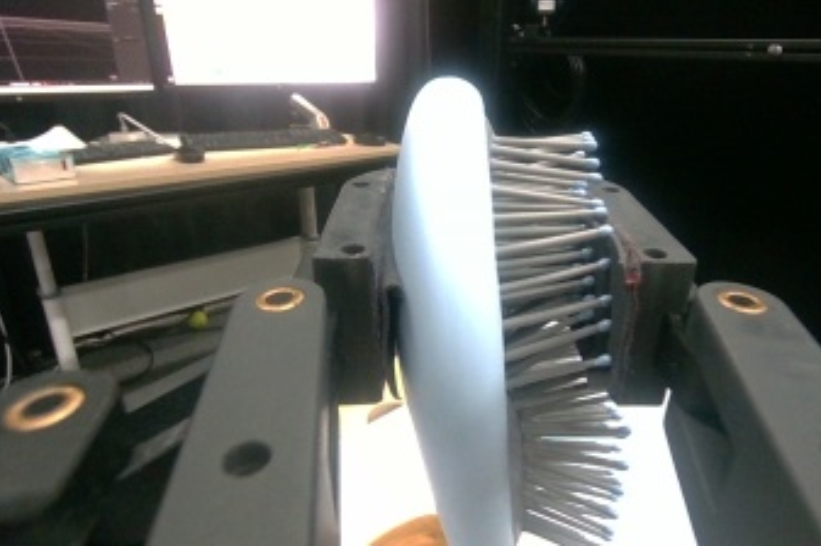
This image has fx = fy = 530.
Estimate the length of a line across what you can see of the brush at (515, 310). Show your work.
Real size ~ 3.7 cm
Endpoints: (401, 319), (610, 304)
Size in pixels = sqrt((610 - 401)**2 + (319 - 304)**2) = 210 px
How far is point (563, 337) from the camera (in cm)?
9.4
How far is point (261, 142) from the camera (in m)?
1.470
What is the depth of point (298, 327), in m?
0.073
